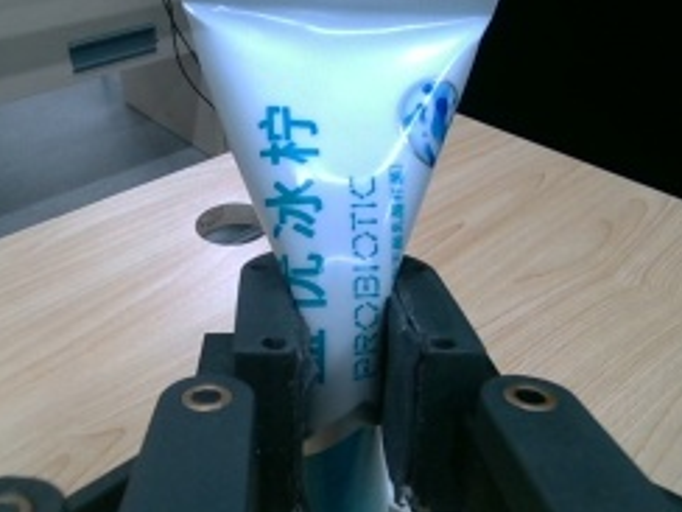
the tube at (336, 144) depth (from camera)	8.0 cm
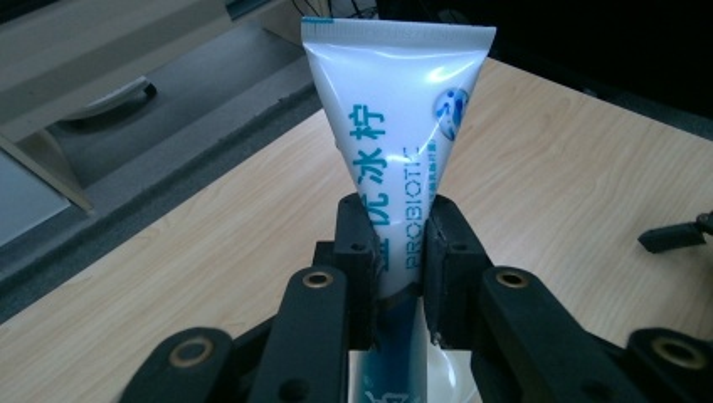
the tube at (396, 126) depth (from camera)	8.0 cm
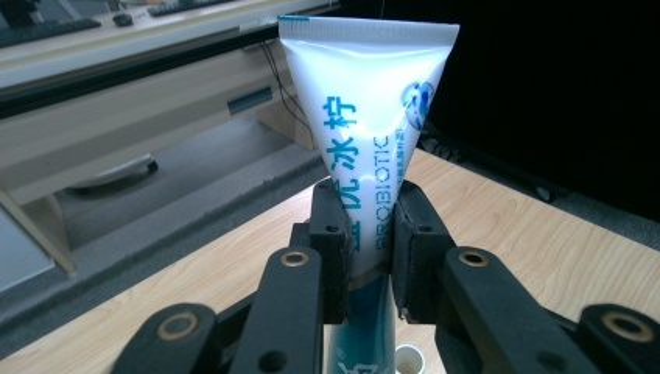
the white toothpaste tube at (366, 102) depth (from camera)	7.7 cm
